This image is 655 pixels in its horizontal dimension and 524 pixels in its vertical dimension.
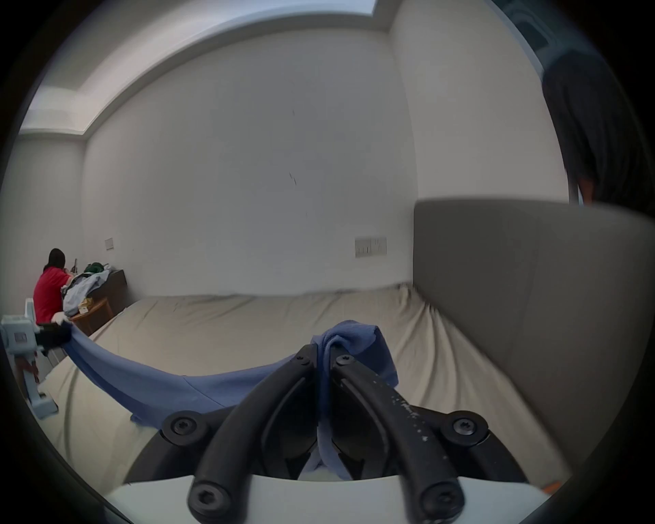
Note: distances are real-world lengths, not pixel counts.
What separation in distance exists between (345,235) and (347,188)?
25.2 cm

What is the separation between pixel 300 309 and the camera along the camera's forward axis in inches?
36.59

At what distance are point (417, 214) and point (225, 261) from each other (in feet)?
3.655

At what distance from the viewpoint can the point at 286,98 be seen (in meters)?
0.825

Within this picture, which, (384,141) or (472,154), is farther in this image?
(384,141)

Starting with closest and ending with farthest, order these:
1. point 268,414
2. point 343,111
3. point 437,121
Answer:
point 268,414 → point 437,121 → point 343,111

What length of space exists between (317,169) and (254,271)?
0.670m

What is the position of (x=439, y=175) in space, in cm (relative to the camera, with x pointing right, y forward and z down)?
(51.7, 74.2, -40.4)

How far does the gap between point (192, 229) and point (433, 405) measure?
1396 mm

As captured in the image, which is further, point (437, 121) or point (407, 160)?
point (407, 160)

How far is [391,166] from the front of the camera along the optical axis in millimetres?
942

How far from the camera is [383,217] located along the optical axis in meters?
1.014

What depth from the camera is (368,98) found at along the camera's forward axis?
0.832 meters

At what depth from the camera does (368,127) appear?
883 millimetres

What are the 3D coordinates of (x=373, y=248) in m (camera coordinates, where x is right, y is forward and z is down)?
(0.252, 1.058, -0.080)

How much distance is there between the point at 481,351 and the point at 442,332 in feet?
0.607

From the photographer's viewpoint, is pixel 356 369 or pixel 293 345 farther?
pixel 293 345

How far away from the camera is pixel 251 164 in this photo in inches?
36.33

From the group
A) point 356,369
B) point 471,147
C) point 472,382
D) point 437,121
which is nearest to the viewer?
point 356,369

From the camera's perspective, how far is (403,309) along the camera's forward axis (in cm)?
84.2

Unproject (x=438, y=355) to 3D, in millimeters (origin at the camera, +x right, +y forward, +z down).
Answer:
(360, 517, 302)

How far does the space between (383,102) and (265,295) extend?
134.7 centimetres

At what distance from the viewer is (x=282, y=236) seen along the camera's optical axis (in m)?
1.031
